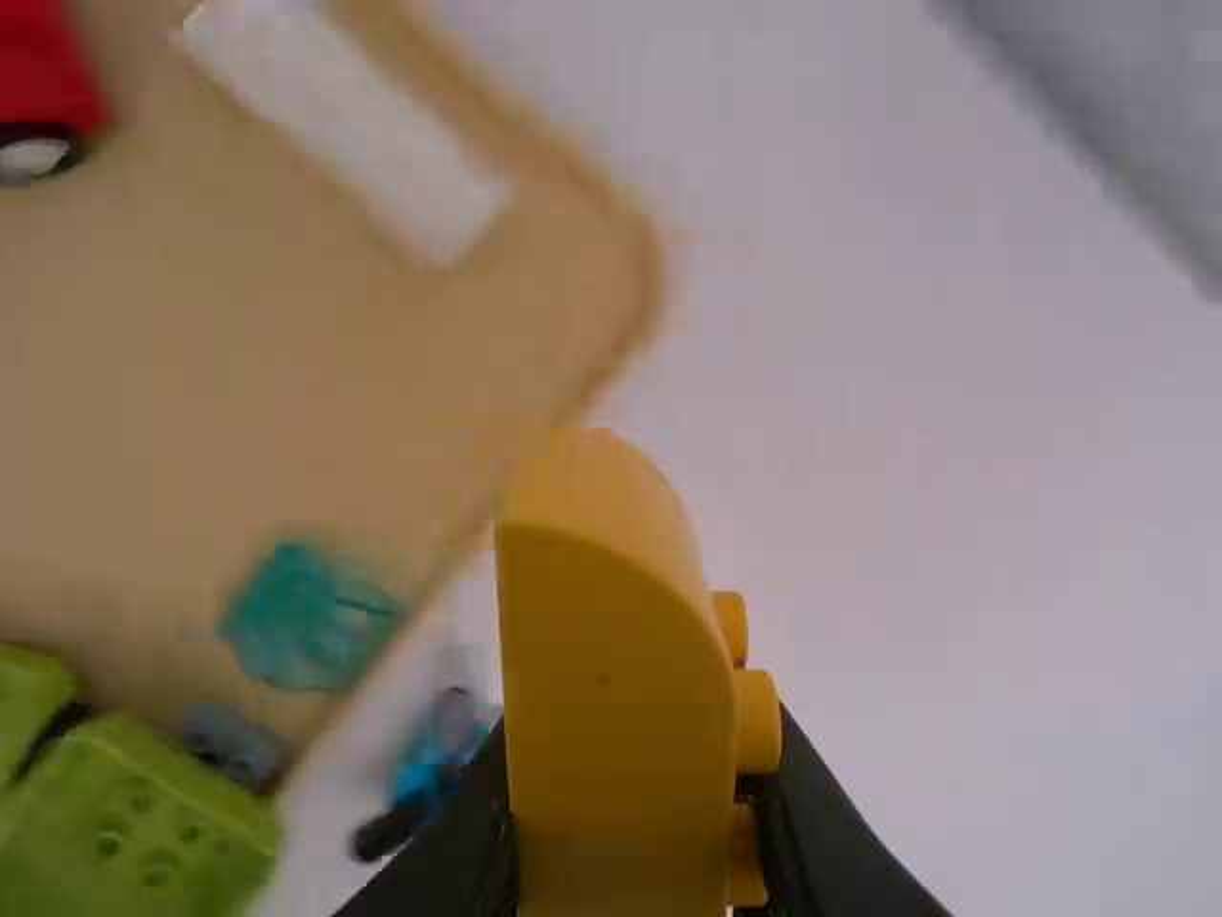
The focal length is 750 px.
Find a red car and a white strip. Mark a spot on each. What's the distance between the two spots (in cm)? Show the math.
Red car: pixel (37, 85), depth ≈ 18.6 cm
White strip: pixel (361, 136), depth ≈ 21.5 cm
Difference across the image ≈ 7.2 cm
Depth difference = 21.5 − 18.6 = 2.9 cm
Straight-line distance = √(difference across the image² + depth difference²) = √(7.2² + 2.9²) = 7.8 cm
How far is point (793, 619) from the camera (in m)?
0.26
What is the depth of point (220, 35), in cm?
20.7
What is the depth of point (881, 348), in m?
0.26
